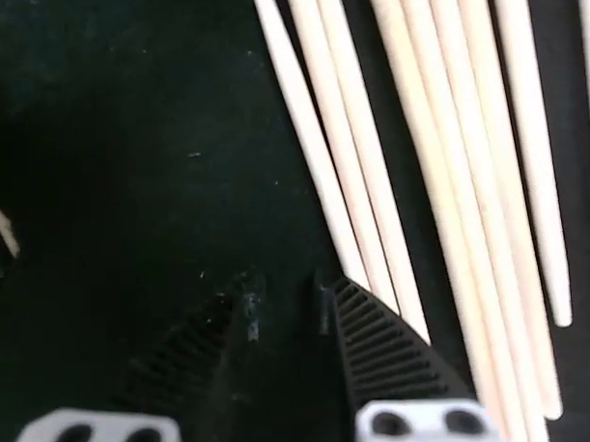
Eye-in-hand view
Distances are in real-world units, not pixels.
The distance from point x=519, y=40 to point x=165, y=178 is 3.8 inches.
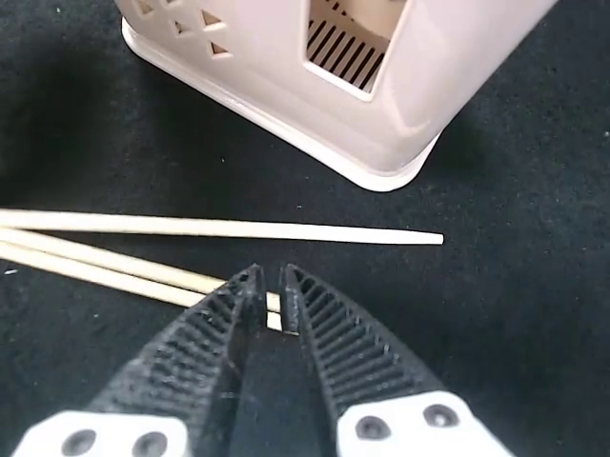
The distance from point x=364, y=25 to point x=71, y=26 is 5.0 inches.
